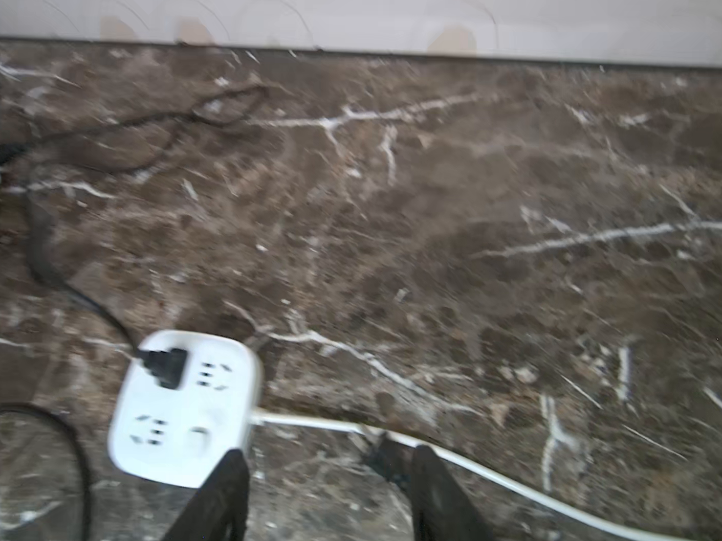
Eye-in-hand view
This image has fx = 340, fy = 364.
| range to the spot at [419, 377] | 279 mm |
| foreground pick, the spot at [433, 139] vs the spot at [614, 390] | the spot at [614, 390] |
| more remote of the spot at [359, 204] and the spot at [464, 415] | the spot at [359, 204] |
